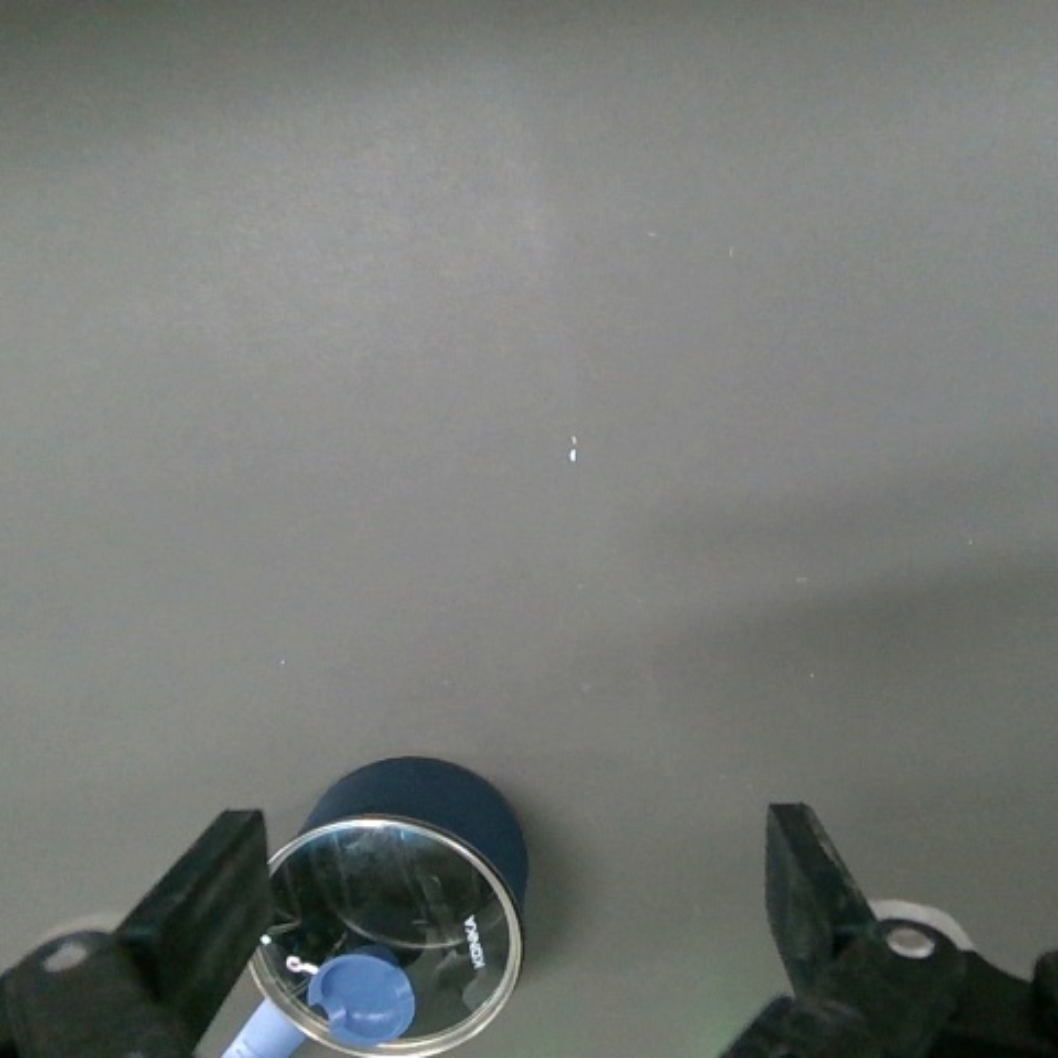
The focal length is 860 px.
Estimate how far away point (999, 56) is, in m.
0.47
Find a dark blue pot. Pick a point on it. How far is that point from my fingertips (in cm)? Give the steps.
Where the fingertips would meet: pixel (519, 860), depth ≈ 16.4 cm
Dark blue pot: pixel (415, 799), depth ≈ 53.3 cm
Forward = object depth - fingertip depth = 53.3 - 16.4 = 36.9 cm
Right of the fingertips ≈ -8.9 cm
Down from the fingertips ≈ 10.1 cm
Total distance = sqrt(forward^2 + right^2 + down^2) = sqrt(36.9^2 + (-8.9)^2 + 10.1^2) = 39.3 cm
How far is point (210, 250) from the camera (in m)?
0.51
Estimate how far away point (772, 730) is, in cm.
57.1
